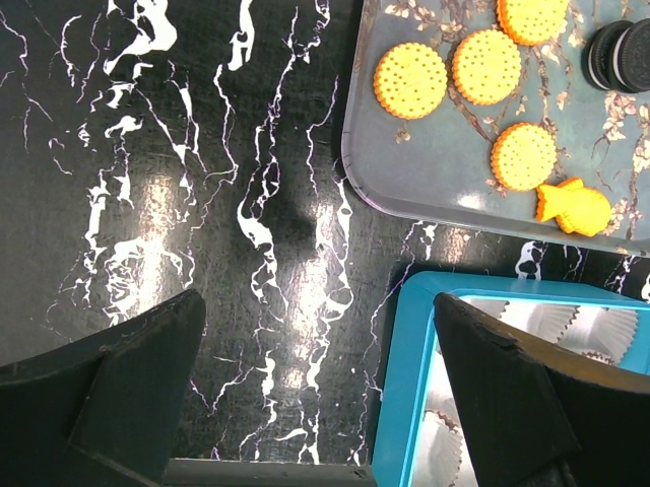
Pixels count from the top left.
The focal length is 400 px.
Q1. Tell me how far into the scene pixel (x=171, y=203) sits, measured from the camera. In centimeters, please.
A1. 25.5 centimeters, roughly.

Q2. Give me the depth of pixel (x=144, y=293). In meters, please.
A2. It's about 0.262 meters away.

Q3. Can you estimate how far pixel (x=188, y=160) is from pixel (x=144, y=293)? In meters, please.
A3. Somewhere around 0.093 meters.

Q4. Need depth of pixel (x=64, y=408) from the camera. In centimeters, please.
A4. That's 6.7 centimeters.

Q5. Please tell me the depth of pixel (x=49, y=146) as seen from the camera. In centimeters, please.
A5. Estimated at 23.6 centimeters.

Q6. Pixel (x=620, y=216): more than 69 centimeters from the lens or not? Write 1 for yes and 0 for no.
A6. 0

